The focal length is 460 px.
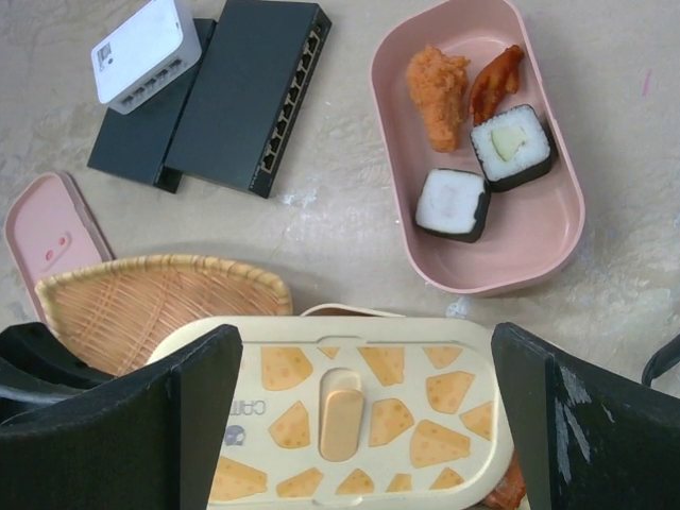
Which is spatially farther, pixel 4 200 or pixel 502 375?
pixel 4 200

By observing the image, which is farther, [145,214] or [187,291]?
[145,214]

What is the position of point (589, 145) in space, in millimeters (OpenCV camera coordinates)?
(155, -69, 276)

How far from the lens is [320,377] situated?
22.7 cm

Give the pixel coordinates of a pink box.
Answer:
(553, 255)

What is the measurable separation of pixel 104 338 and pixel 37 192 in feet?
0.75

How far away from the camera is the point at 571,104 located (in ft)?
0.94

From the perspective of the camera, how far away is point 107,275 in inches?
15.23

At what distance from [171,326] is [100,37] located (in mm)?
361

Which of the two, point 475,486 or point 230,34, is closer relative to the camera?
point 475,486

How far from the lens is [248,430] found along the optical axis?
0.23 meters

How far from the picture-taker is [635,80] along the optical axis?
0.27 m

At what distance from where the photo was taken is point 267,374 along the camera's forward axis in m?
0.23

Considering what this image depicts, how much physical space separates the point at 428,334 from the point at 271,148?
0.22 m

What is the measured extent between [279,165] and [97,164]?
0.637 feet

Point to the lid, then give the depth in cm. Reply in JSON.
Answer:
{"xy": [360, 404], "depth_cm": 22.5}

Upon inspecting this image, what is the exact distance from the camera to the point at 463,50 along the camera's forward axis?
31.5cm

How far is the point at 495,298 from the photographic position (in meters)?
0.28

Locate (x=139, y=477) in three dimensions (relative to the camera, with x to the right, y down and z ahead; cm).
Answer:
(-3.6, 4.1, 8.5)
